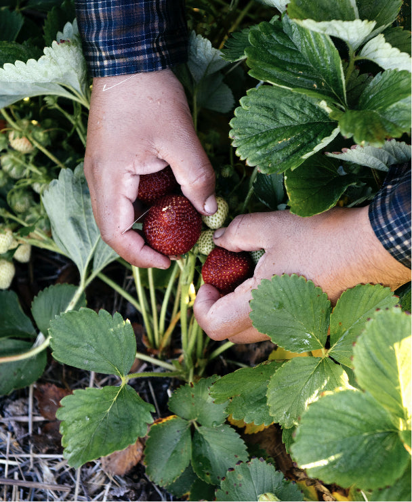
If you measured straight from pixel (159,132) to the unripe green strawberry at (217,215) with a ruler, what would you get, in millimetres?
About 87 mm apart.
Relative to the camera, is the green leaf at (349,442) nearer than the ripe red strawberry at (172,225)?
yes
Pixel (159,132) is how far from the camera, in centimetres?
Estimated at 52.5 cm.
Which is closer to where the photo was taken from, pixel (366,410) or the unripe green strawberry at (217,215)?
That's pixel (366,410).
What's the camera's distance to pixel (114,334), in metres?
Roughly 0.536 m.
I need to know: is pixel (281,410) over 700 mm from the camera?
no
